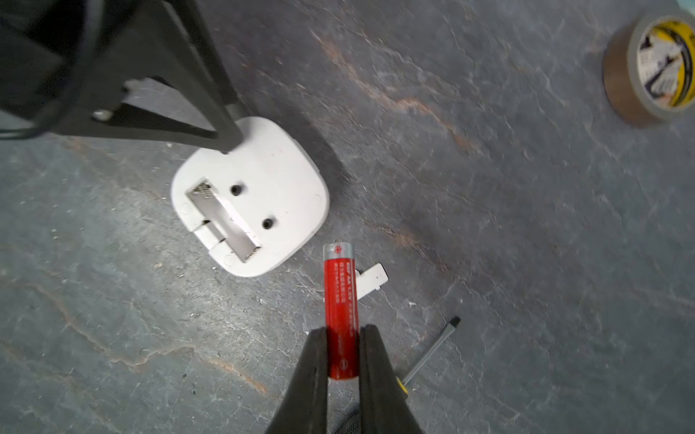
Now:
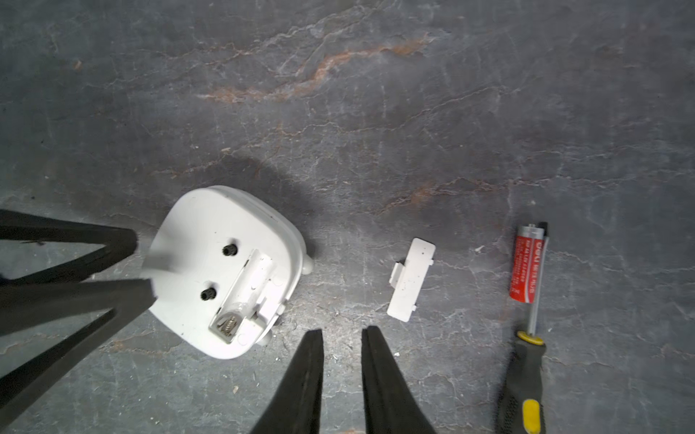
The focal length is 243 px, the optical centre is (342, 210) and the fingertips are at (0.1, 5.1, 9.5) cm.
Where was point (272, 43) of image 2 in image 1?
[388, 52]
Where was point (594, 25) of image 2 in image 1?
[558, 228]
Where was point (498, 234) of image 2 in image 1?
[429, 304]
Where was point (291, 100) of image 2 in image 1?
[372, 100]
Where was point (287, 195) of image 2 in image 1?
[318, 159]
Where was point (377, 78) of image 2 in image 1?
[433, 142]
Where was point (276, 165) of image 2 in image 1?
[327, 131]
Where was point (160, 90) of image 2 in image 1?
out of view
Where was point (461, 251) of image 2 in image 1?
[400, 296]
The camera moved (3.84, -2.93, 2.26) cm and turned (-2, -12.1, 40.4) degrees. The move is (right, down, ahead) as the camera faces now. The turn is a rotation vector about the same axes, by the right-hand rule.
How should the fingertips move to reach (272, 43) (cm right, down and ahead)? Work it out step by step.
Match in image 1: (388, 52)
Lens distortion: small, but non-square pixels can throw off triangulation
Depth ≈ 18.4 cm
Right of the camera ≈ -5.3 cm
Down from the camera ≈ -11.8 cm
From the fingertips = (right, down, depth) - fingertips = (-5.3, -11.8, 18.4) - (0.1, 5.1, 9.5) = (-5.4, -16.9, 8.9) cm
Between the fingers? no
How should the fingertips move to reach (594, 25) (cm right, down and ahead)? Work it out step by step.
Match in image 1: (558, 228)
Lens distortion: small
Without the rotation = (558, 228) rotated by (2, 12.1, -40.4) degrees = (614, 22)
Shift in x = 614 - 594 = 20 px
Pixels from centre = 614 - 342 = 272 px
Depth = (focal length × move right - pixels from centre × move ahead) / shift = (243 × 3.84 - 272 × 2.26) / 20 = (933.12 - 614.72) / 20 = 318.4 / 20 = 15.9 cm
Right of the camera ≈ 16.6 cm
Down from the camera ≈ -11.3 cm
From the fingertips = (right, down, depth) - fingertips = (16.6, -11.3, 15.9) - (0.1, 5.1, 9.5) = (16.5, -16.4, 6.4) cm
Between the fingers? no
